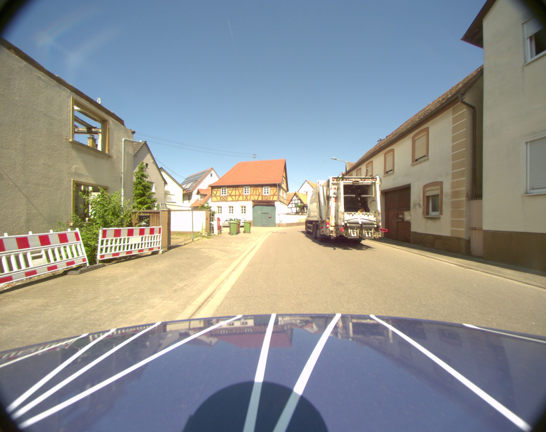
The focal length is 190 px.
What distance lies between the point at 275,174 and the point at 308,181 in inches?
554

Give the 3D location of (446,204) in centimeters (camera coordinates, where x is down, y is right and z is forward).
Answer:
(-59, 724, 807)

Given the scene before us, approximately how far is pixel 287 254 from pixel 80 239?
23.1 ft

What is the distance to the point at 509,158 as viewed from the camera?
582 centimetres

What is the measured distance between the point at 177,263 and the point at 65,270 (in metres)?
2.67

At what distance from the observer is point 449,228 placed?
788 centimetres

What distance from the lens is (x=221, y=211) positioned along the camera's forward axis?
1214 inches

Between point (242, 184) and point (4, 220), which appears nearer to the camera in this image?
point (4, 220)

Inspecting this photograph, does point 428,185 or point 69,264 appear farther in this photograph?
point 428,185

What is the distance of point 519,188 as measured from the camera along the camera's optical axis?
5572mm

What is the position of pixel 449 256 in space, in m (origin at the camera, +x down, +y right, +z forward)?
(1.55, 7.08, 7.72)

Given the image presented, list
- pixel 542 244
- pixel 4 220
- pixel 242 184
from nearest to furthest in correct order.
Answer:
pixel 4 220, pixel 542 244, pixel 242 184

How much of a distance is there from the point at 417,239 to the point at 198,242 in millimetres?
12127

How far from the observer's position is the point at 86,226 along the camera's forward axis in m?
6.63

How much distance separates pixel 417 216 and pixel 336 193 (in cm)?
492

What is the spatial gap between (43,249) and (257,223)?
25.2 m

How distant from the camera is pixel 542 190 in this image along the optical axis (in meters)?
5.17

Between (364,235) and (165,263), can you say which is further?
(364,235)

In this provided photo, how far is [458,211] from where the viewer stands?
24.6ft

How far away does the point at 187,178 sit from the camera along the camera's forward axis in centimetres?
4993

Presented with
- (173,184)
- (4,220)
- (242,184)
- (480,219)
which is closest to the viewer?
(4,220)

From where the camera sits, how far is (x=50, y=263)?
5144 mm

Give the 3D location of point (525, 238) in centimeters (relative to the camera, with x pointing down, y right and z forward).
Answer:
(59, 718, 548)
